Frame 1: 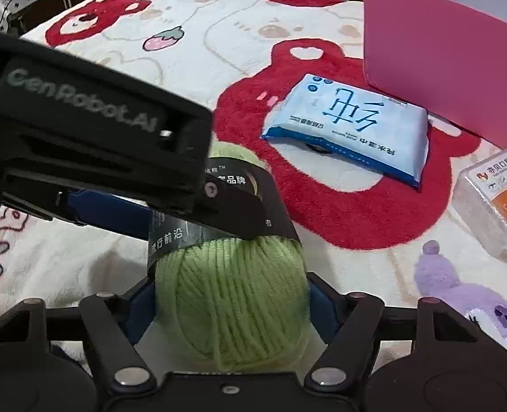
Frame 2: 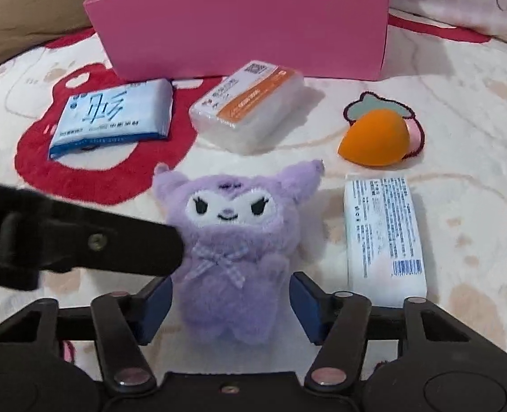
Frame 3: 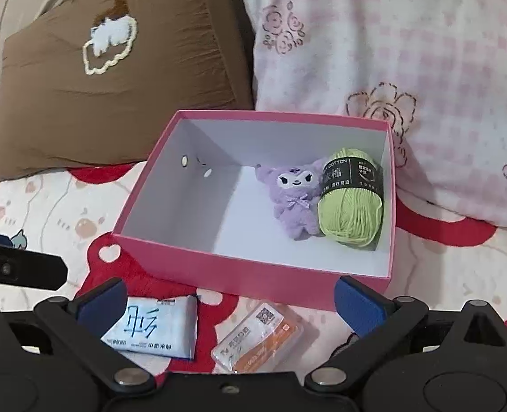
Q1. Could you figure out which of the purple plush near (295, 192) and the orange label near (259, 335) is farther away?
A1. purple plush

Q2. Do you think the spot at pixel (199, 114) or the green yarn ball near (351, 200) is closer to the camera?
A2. green yarn ball near (351, 200)

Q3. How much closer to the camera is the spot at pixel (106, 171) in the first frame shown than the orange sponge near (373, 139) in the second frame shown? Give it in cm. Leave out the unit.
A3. 14.0

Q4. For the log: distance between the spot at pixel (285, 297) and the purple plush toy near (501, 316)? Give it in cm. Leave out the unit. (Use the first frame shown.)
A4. 11.2

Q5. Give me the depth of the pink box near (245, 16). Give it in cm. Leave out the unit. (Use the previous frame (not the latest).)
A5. 25.6

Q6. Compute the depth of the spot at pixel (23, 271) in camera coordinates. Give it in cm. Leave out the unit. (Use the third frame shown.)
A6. 14.3

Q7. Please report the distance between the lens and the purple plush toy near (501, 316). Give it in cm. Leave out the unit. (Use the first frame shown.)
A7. 12.3

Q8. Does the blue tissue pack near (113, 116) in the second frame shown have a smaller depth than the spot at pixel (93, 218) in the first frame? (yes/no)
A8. no

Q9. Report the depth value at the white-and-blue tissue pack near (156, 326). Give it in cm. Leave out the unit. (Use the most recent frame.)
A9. 36.1

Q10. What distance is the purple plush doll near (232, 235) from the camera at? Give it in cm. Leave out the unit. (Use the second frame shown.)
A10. 16.9

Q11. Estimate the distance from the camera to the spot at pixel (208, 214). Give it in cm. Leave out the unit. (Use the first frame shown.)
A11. 12.5

